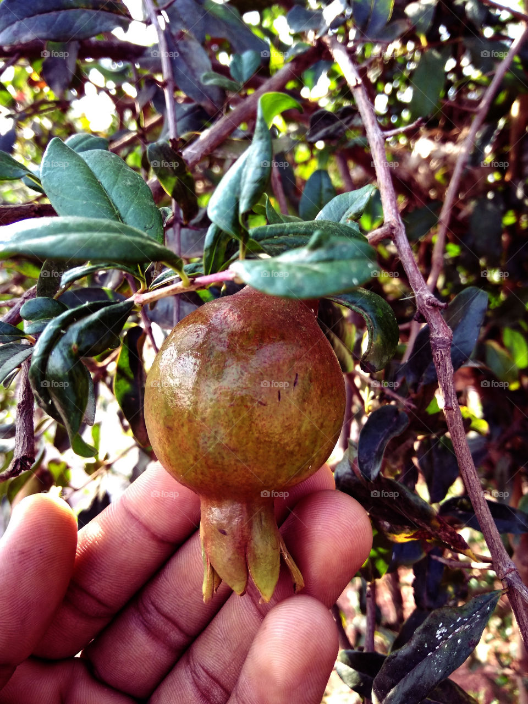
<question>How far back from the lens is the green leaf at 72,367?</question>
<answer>The estimated depth of the green leaf at 72,367 from the camera is 16.7 cm.</answer>
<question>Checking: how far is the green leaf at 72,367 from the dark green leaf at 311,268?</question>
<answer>In the real scene, the green leaf at 72,367 and the dark green leaf at 311,268 are separated by 6.6 cm, point to point.</answer>
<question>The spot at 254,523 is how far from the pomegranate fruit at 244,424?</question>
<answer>The actual distance between the pomegranate fruit at 244,424 and the spot at 254,523 is close to 3.9 cm.</answer>
